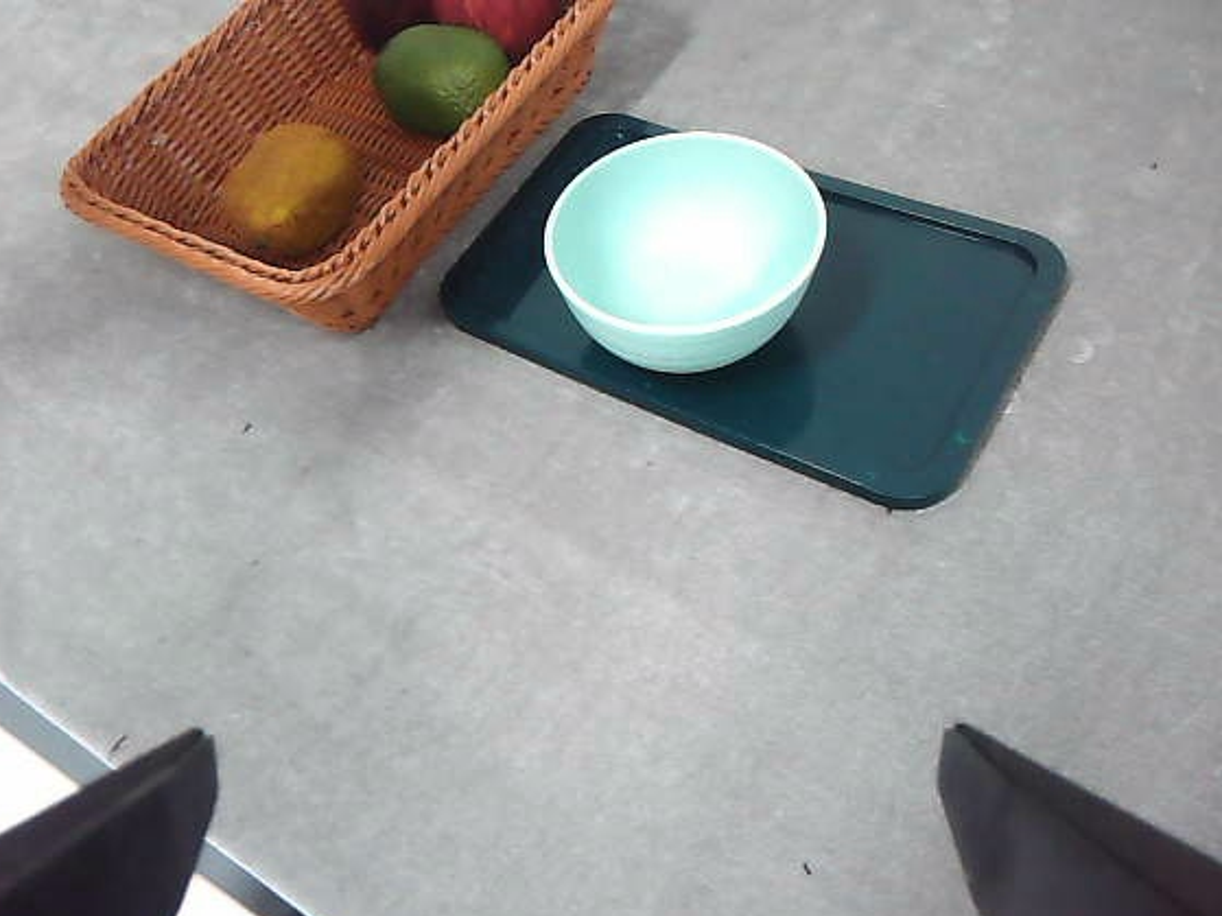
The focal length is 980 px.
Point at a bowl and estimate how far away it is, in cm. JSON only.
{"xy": [683, 241], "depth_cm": 47.4}
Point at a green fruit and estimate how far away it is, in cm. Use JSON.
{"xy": [436, 71], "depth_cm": 50.5}
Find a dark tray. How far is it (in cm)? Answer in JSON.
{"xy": [877, 394], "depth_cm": 43.4}
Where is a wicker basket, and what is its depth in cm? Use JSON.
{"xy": [285, 60], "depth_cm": 56.5}
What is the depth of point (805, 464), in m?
0.42
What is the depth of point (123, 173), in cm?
51.8
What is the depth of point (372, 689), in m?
0.40
